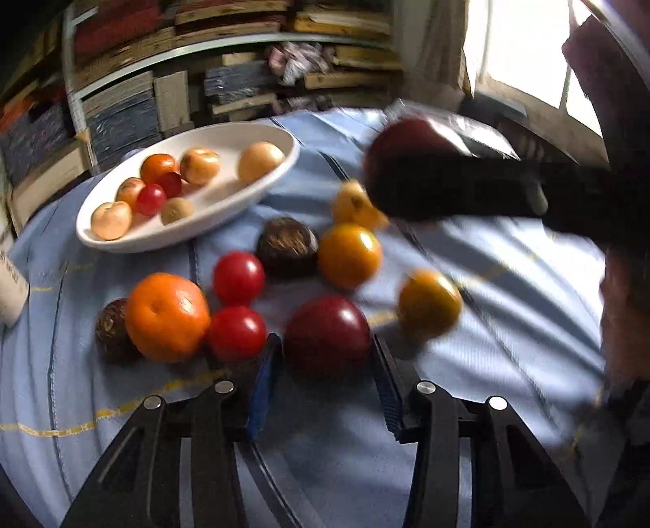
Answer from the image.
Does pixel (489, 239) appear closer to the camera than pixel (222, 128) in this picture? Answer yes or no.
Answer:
yes
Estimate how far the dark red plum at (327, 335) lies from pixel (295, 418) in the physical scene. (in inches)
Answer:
1.7 inches
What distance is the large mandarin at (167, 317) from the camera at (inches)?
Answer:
3.7 inches
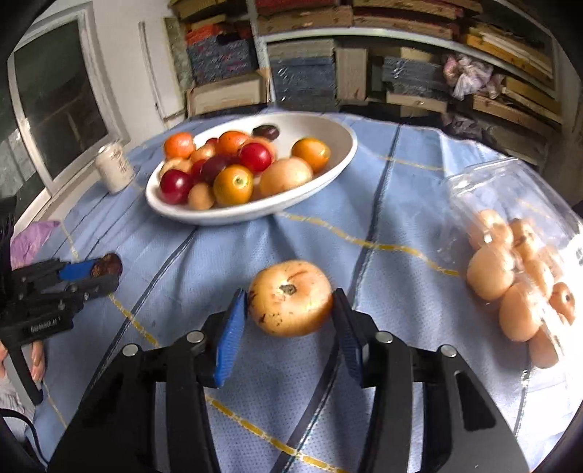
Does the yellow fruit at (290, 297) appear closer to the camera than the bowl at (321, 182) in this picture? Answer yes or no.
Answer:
yes
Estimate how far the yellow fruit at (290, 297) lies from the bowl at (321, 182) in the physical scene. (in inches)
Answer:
3.9 inches
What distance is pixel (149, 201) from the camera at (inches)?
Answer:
7.7 inches
